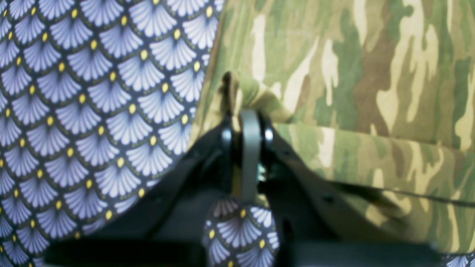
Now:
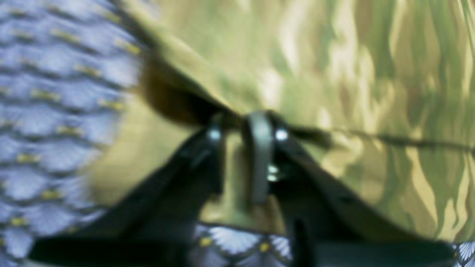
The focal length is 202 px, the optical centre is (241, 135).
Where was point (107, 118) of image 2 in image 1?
[189, 77]
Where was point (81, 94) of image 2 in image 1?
[167, 54]
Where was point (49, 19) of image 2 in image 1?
out of view
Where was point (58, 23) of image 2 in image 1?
out of view
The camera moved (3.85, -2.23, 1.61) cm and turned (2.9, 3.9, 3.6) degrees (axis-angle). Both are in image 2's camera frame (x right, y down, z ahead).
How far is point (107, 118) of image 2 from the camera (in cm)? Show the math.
In image 1: (189, 77)
Lens distortion: small
Corrected for the turn = (189, 77) rotated by (-2.9, -3.9, -3.6) degrees = (172, 91)
Shift in x = 172 - 107 = 65 px
Pixels from centre = 172 - 241 = -69 px
Depth = (focal length * move right - pixels from centre * move ahead) / shift = (202 * 3.85 - (-69) * 1.61) / 65 = (777.7 - (-111.09)) / 65 = 888.79 / 65 = 13.7 cm
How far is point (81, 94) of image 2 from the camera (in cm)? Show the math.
In image 1: (167, 54)
Lens distortion: small
Corrected for the turn = (167, 54) rotated by (-2.9, -3.9, -3.6) degrees = (148, 69)
Shift in x = 148 - 81 = 67 px
Pixels from centre = 148 - 241 = -93 px
Depth = (focal length * move right - pixels from centre * move ahead) / shift = (202 * 3.85 - (-93) * 1.61) / 67 = (777.7 - (-149.73)) / 67 = 927.43 / 67 = 13.8 cm
